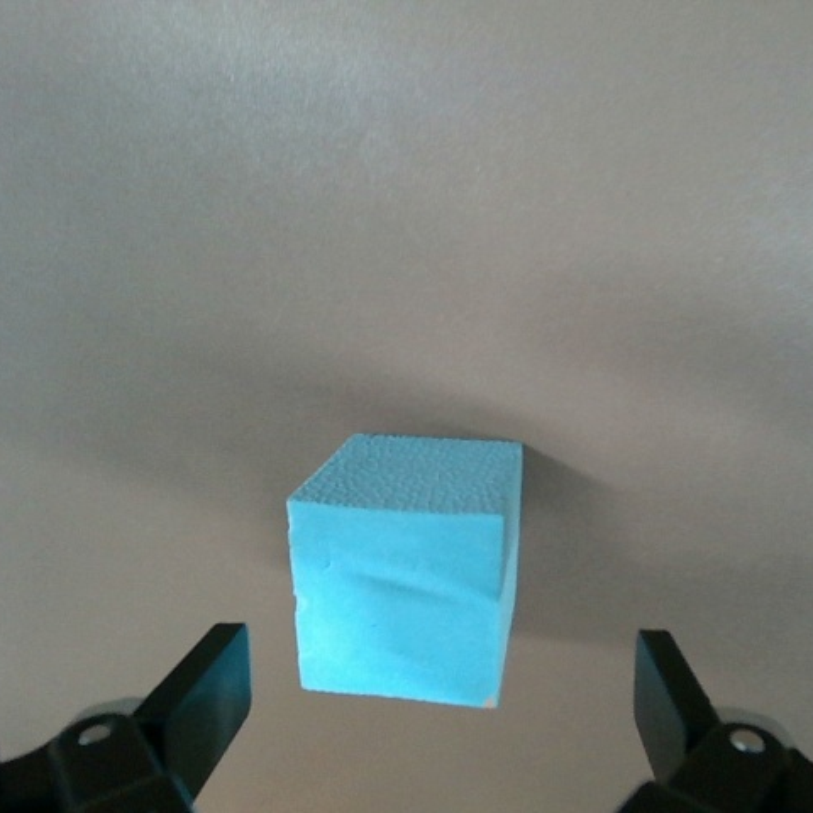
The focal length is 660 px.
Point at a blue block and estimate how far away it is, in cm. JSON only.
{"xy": [409, 566], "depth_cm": 17.5}
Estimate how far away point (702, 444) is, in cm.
21.4
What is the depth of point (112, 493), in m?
0.25
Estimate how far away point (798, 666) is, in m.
0.23
